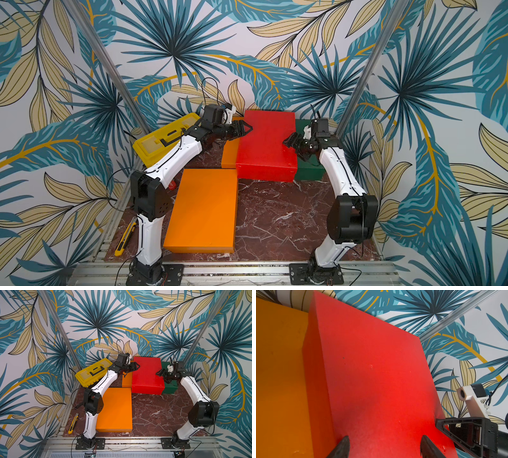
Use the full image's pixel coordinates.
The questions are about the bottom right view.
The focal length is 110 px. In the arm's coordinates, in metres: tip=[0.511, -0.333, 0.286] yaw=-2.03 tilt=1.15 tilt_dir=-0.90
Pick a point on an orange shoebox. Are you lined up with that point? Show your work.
Orange shoebox: pixel (265, 383)
Where the gripper would land if it went straight down: (366, 440)
Error right in the image ≈ -0.106 m
Error up in the image ≈ 0.069 m
Image right, in the arm's axes = (cos(yaw), sin(yaw)) = (cos(-2.03), sin(-2.03)) = (-0.443, -0.896)
Image up, in the arm's axes = (-sin(yaw), cos(yaw)) = (0.896, -0.443)
Move = error right × image right + error up × image up = -0.106 × (-0.443, -0.896) + 0.069 × (0.896, -0.443) = (0.109, 0.064) m
New position = tip + move = (0.511, -0.333) + (0.109, 0.064) = (0.620, -0.269) m
Length of the move = √(0.109² + 0.064²) = 0.126 m
Lined up (within 0.02 m)? 0.126 ≥ 0.02, so no
